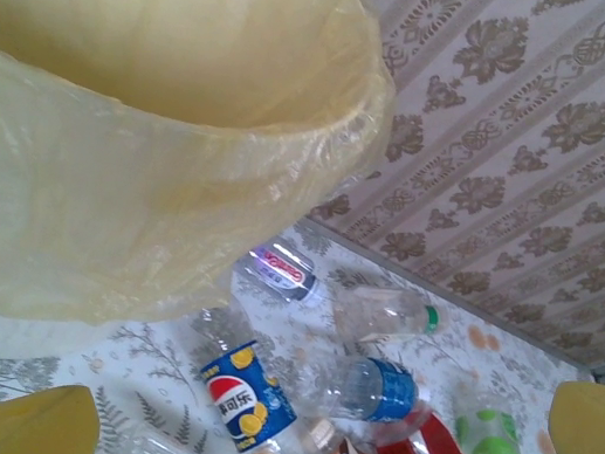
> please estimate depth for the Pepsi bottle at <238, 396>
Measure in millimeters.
373
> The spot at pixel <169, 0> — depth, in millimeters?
347
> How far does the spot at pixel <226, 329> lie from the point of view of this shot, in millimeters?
454
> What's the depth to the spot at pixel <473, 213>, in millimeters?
599
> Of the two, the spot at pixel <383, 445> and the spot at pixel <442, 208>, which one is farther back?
spot at pixel <442, 208>
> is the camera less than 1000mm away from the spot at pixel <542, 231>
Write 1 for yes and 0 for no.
1
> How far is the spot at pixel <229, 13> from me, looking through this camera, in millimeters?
340
